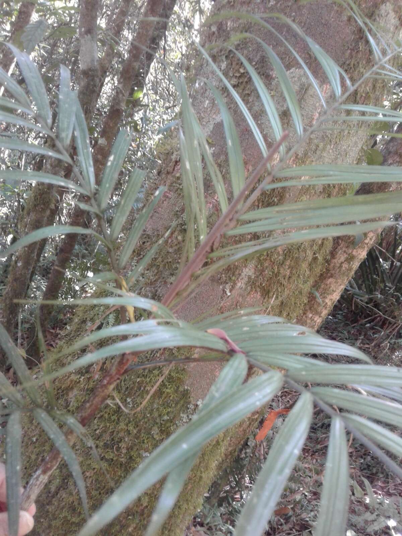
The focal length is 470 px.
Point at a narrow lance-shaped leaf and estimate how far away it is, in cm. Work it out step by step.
Position in the image: (145, 346)
Edge pixels: (39, 380), (221, 340)
Span in the image = √((221 − 39)² + (380 − 340)²) = 186 px
True span ≈ 15.2 cm
Distance = focal length × true span / span in the image = 470 × 15.2 / 186 = 38.4 cm
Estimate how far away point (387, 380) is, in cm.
39.5
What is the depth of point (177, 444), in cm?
33.5
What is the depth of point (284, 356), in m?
0.437
